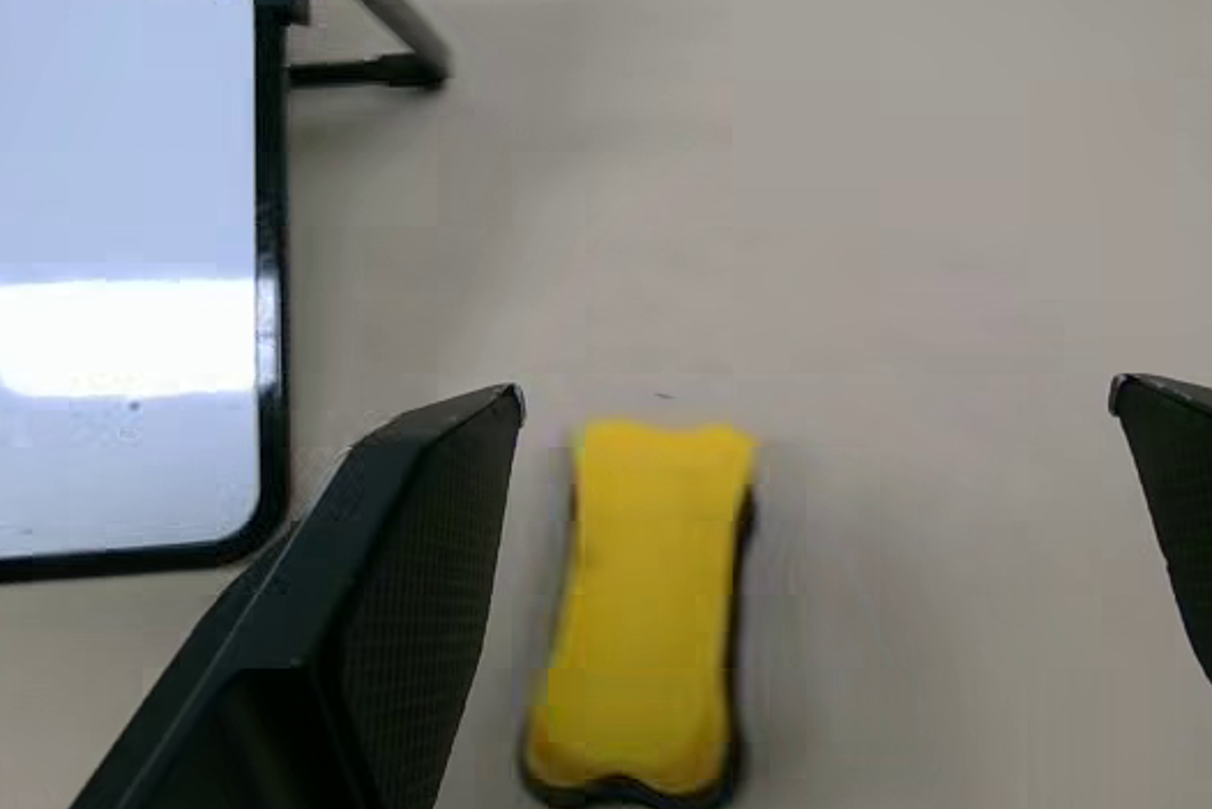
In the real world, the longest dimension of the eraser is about 6.8cm.
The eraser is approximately 3.2cm in width.
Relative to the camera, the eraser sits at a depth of 16.1cm.
